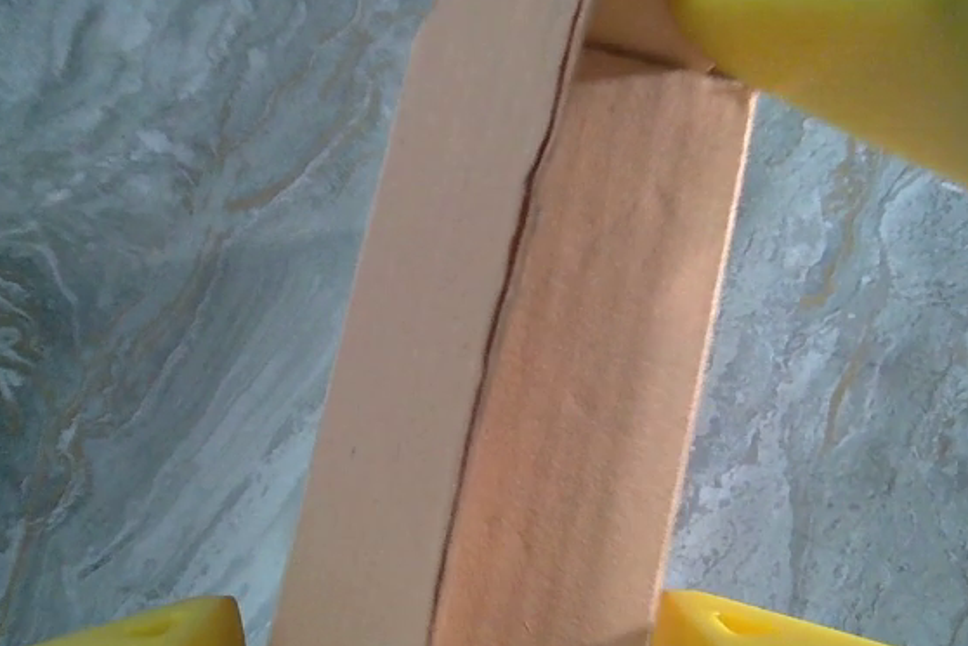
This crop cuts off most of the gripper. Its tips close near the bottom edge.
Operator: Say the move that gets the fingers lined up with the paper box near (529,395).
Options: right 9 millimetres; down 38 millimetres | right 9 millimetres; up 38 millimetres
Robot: right 9 millimetres; up 38 millimetres
